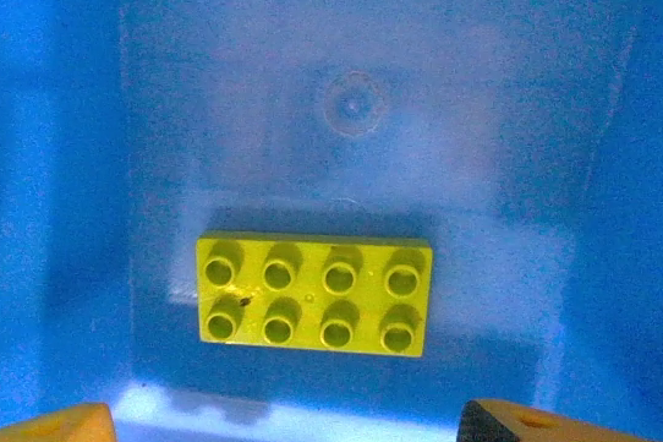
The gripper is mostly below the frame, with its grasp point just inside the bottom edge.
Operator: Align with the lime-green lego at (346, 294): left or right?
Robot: Right.
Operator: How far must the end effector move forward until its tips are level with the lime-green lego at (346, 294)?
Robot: 4 cm.
